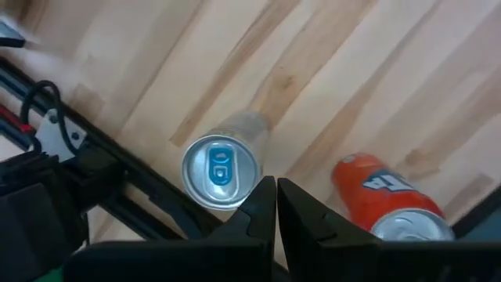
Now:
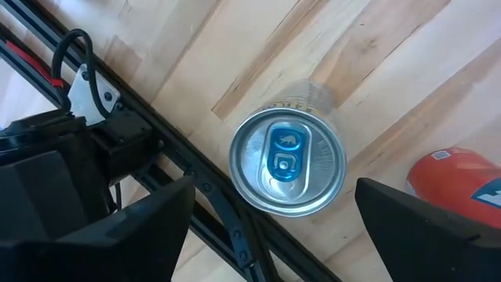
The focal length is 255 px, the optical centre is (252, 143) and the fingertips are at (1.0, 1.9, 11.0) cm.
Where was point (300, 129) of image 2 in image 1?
[227, 148]
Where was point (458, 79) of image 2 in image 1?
[352, 103]
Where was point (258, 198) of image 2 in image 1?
[206, 200]
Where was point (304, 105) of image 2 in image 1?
[228, 131]
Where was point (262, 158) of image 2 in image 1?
[205, 171]
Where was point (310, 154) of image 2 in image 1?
[237, 164]
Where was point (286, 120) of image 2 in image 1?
[218, 142]
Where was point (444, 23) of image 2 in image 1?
[337, 65]
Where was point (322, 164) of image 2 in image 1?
[245, 171]
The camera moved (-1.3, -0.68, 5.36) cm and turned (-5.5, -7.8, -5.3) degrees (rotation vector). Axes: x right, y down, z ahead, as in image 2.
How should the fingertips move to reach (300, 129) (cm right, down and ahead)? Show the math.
Match in image 1: (227, 148)
Lens distortion: small
Corrected for the turn = (227, 148) rotated by (5.5, 7.8, 5.3) degrees = (263, 123)
Disparity in x = 263 - 300 = -37 px
Pixels from centre = 263 - 252 = 11 px
Depth = (focal length * move right - pixels from centre * move ahead) / disparity = (255 * (-1.3) - 11 * 5.36) / (-37) = (-331.5 - 58.96) / (-37) = -390.46 / (-37) = 10.6 cm
Right of the camera = (x - centre x) * depth / focal length = (300 - 252) * 10.6 / 255 = 2.0 cm
Down from the camera = (y - centre y) * depth / focal length = (129 - 143) * 10.6 / 255 = -0.6 cm
Offset = (right, down, depth) - fingertips = (2.0, -0.6, 10.6) - (1.0, 1.9, 11.0) = (1.0, -2.5, -0.4) cm
Would the fingertips close on that exact spot? no
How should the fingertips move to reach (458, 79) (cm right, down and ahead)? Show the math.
Match in image 1: (352, 103)
Lens distortion: small
Corrected for the turn = (352, 103) rotated by (5.5, 7.8, 5.3) degrees = (402, 86)
Disparity in x = 402 - 458 = -56 px
Pixels from centre = 402 - 252 = 150 px
Depth = (focal length * move right - pixels from centre * move ahead) / disparity = (255 * (-1.3) - 150 * 5.36) / (-56) = (-331.5 - 804) / (-56) = -1135.5 / (-56) = 20.3 cm
Right of the camera ~ 16.6 cm
Down from the camera ~ -5.2 cm
Offset = (right, down, depth) - fingertips = (16.6, -5.2, 20.3) - (1.0, 1.9, 11.0) = (15.6, -7.1, 9.3) cm
Would the fingertips close on that exact spot? no
